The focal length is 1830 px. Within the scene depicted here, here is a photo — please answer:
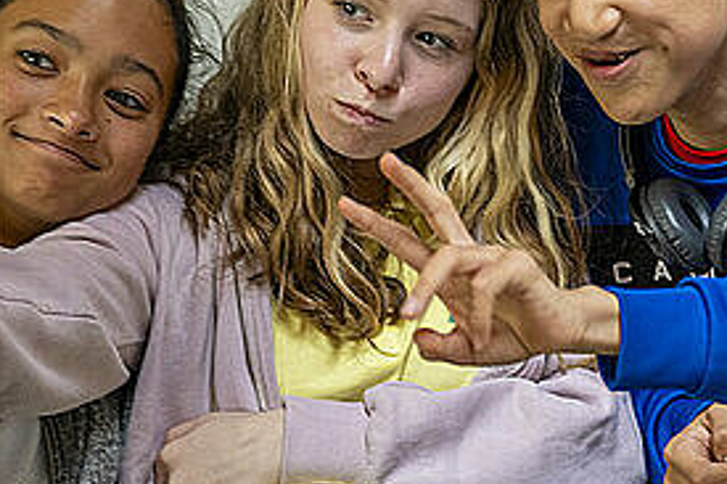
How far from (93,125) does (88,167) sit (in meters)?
0.03

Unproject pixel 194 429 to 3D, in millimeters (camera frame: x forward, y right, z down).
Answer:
(1229, -114, 126)

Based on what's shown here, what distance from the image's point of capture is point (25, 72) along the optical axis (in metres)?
1.24

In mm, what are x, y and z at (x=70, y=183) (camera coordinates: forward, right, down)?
(1225, -198, -39)

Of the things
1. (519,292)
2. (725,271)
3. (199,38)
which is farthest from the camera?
(199,38)

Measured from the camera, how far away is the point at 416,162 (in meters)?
1.33

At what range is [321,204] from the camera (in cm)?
129

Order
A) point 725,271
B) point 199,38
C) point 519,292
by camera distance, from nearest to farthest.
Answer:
point 519,292 < point 725,271 < point 199,38

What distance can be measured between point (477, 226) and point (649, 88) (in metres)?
0.19

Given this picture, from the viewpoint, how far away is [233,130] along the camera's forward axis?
1352mm

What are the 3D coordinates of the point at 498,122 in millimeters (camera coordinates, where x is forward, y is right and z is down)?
(1290, 95, -84)

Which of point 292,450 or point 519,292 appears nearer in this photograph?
point 519,292

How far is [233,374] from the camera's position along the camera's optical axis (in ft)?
4.12

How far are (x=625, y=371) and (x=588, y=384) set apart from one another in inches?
11.5

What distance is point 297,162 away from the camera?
1.30m

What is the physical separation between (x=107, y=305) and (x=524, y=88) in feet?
1.10

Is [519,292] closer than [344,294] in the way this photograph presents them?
Yes

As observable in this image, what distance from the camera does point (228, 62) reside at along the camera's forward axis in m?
1.40

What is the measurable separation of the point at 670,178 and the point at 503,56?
0.15m

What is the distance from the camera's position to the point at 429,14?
1236 mm

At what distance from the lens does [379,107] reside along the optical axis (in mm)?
1220

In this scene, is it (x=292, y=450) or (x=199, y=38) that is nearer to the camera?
(x=292, y=450)

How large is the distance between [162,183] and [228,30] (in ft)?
0.66
